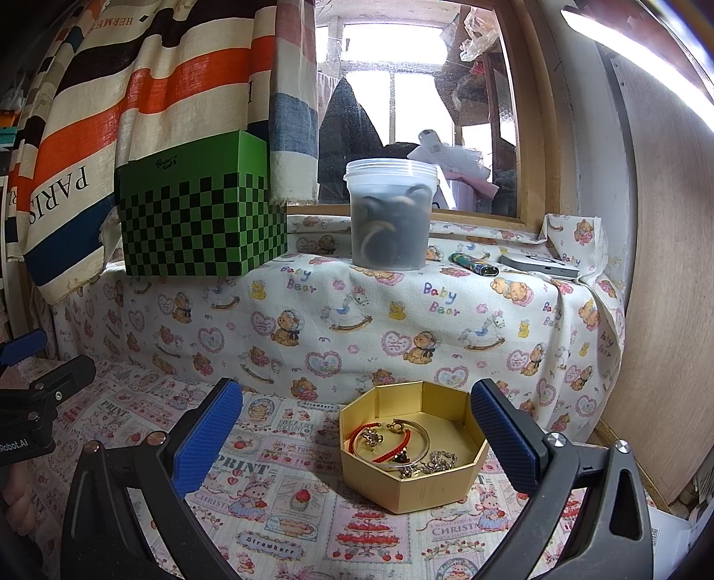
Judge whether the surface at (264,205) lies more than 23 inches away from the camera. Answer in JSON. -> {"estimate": false}
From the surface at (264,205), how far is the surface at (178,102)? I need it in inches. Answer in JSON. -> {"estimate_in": 10}
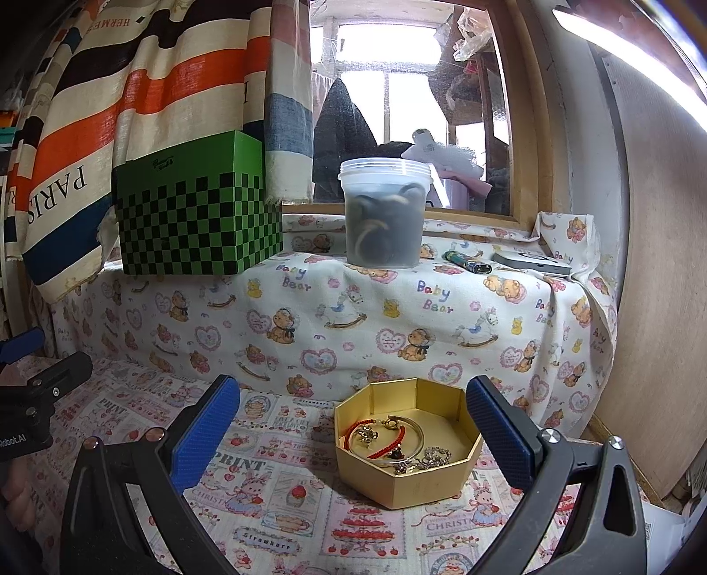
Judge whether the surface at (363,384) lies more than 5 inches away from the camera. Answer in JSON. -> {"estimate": true}
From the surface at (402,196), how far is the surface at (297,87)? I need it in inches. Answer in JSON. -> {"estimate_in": 7}
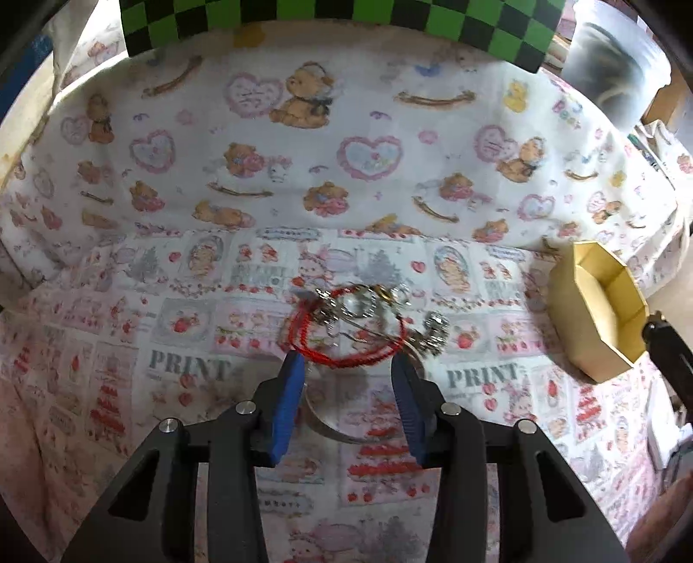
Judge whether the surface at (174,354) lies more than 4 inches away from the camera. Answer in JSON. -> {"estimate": true}
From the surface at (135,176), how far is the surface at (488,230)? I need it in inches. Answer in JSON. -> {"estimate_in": 10}
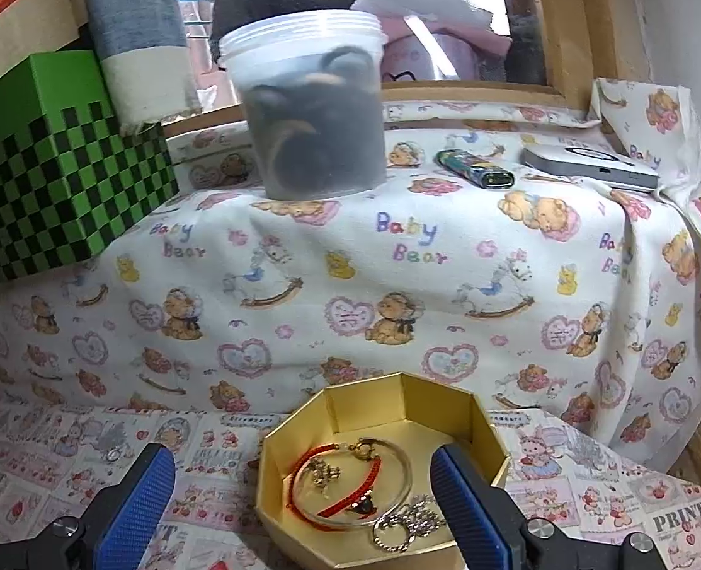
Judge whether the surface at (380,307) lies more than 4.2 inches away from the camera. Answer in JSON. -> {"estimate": true}
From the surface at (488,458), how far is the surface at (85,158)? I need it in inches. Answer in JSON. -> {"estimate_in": 11}
